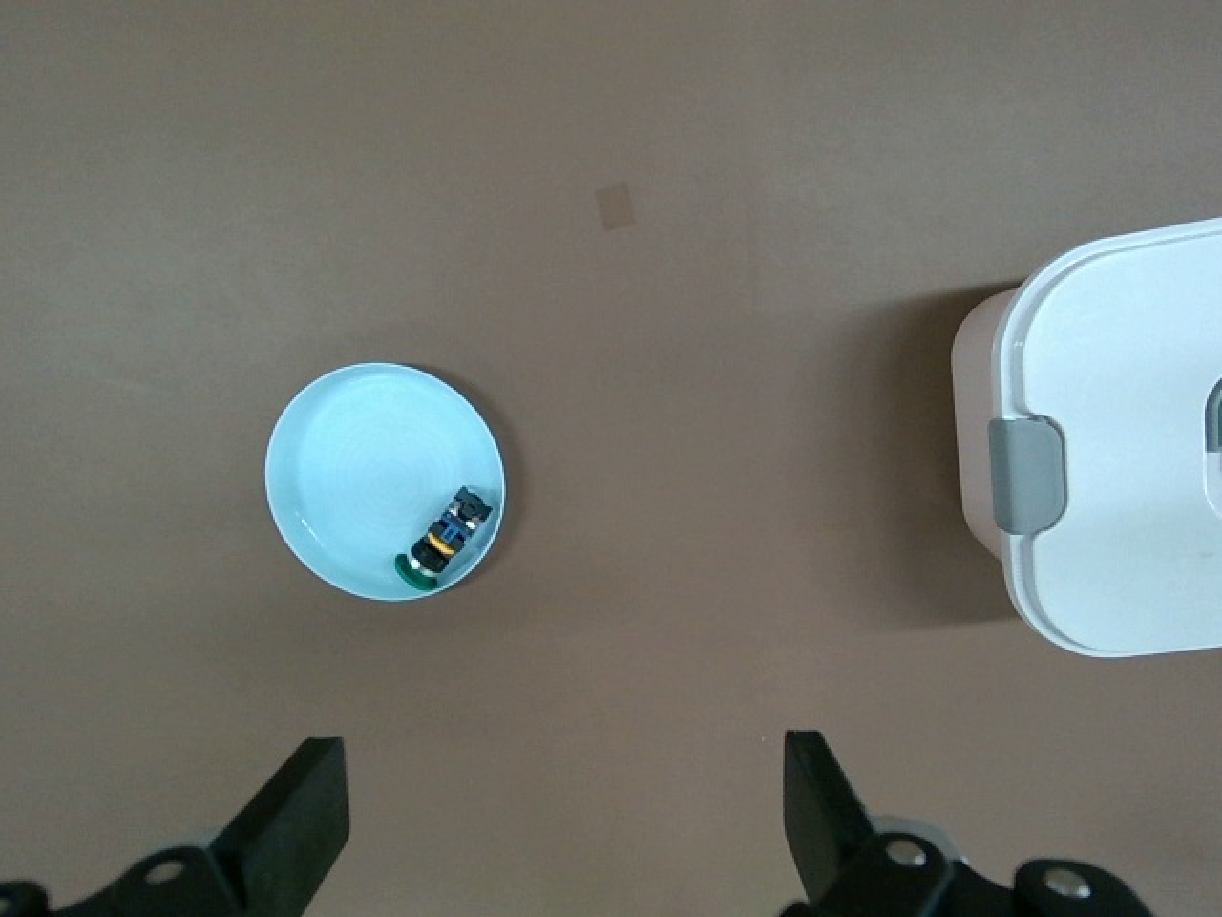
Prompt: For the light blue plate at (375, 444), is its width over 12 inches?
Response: no

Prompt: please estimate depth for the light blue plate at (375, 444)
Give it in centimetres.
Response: It's 57.4 centimetres away.

